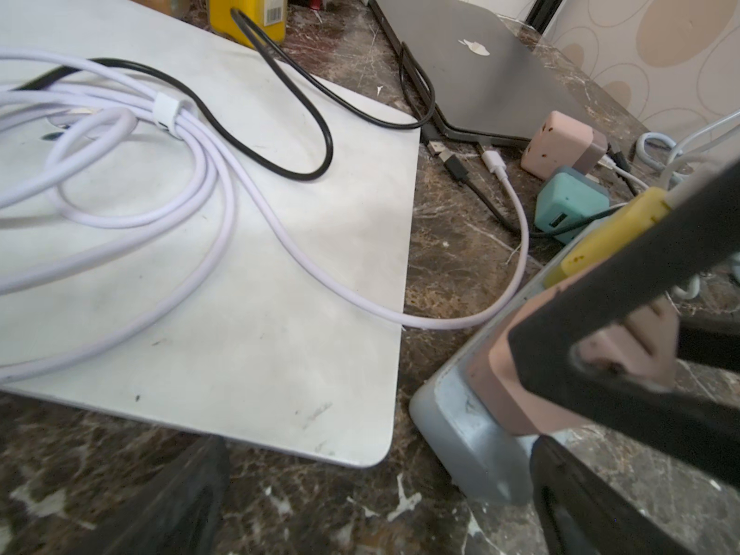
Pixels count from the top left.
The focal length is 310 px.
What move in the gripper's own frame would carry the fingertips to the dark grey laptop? Roughly 12.1 centimetres right, 10.0 centimetres up and 27.9 centimetres forward.
